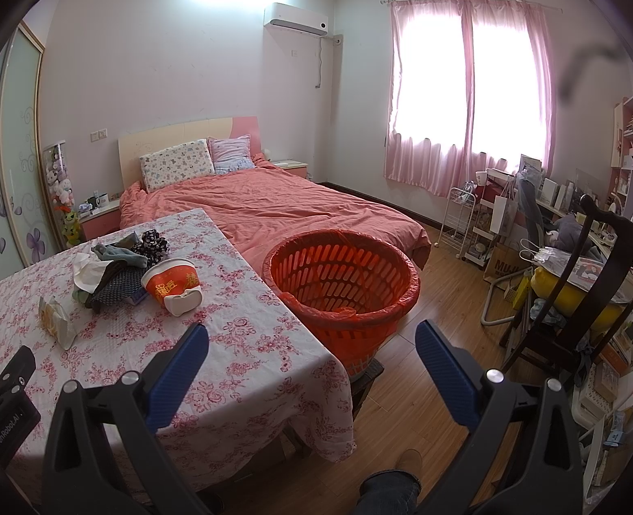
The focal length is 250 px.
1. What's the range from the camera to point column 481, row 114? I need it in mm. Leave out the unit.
1631
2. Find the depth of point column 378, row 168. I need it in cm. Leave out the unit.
280.3
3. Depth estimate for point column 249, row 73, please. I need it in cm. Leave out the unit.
212.7
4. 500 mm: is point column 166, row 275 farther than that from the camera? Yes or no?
no
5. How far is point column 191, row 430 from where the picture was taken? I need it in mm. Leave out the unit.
180
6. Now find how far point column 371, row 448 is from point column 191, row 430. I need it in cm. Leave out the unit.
82.0
